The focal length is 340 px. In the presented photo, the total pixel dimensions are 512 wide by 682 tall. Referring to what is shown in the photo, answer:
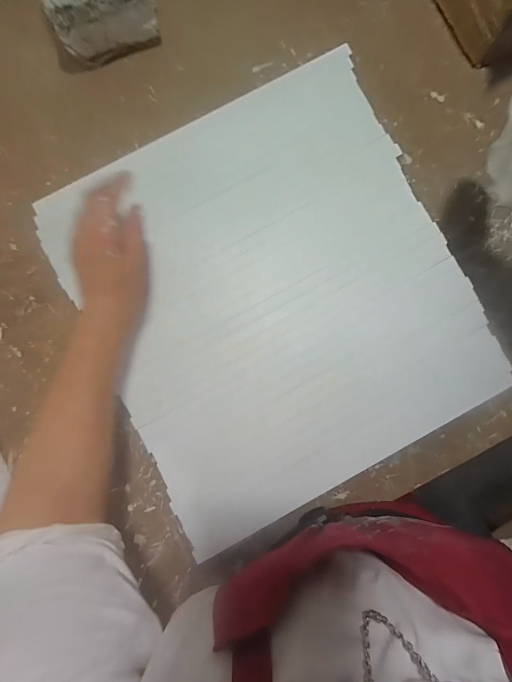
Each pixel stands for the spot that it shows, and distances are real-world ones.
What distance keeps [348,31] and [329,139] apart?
20.8 centimetres

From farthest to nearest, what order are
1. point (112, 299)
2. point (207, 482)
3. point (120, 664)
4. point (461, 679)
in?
1. point (207, 482)
2. point (112, 299)
3. point (120, 664)
4. point (461, 679)

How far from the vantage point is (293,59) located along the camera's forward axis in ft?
1.64

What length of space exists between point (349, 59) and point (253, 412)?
0.45m

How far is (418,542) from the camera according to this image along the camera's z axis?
0.24 meters

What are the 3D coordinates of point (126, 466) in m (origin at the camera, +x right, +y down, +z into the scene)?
(-0.164, 0.162, 0.411)

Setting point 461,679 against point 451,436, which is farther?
point 451,436

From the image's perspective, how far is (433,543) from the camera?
0.24 metres

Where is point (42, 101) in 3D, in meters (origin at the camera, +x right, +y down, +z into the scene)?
(-0.278, -0.308, 0.482)

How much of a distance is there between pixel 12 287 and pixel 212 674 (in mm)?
473

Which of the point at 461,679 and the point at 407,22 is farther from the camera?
the point at 407,22

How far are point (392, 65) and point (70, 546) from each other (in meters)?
0.68

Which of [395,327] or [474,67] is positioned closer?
[395,327]

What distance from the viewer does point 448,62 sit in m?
0.51

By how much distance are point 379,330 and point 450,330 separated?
0.284ft

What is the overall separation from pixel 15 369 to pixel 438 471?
0.56 metres

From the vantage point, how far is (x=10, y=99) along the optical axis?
0.48 meters

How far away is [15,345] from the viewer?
43.6cm

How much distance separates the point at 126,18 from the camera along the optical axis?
17.61 inches

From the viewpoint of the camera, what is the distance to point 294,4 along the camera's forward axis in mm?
520

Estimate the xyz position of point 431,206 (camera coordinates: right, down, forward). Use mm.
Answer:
(239, -177, 476)

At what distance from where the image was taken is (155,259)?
1.276ft

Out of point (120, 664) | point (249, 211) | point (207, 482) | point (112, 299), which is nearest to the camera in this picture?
point (120, 664)
